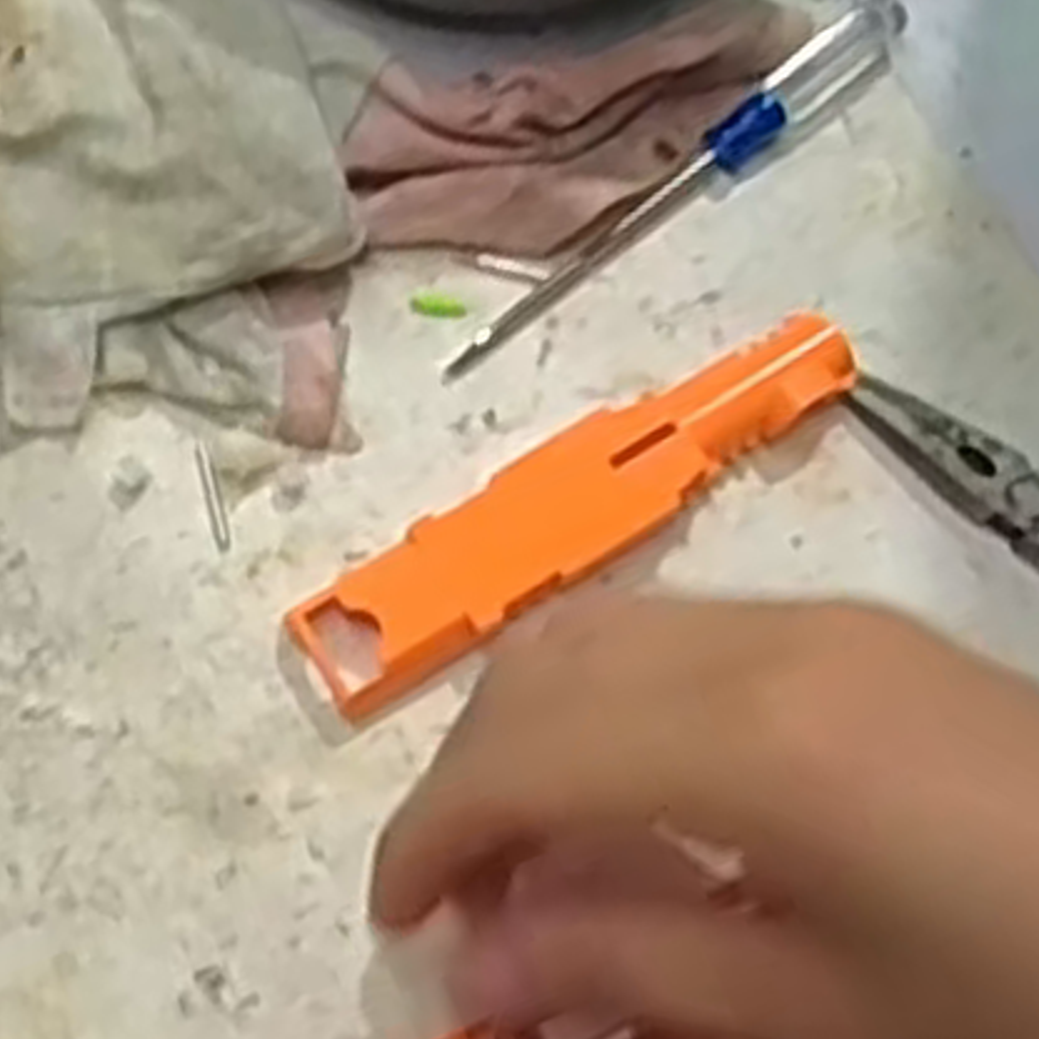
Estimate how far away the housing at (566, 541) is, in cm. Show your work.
Edge pixels: (313, 672), (844, 332)
Physical span ≈ 11.7 cm
Span in pixels = √((844 - 313)² + (672 - 332)²) = 631 px
Focal length ≈ 1780 px
Distance from the camera = focal length × physical span / span in pixels = 1780 × 11.7 / 631 = 33.0 cm
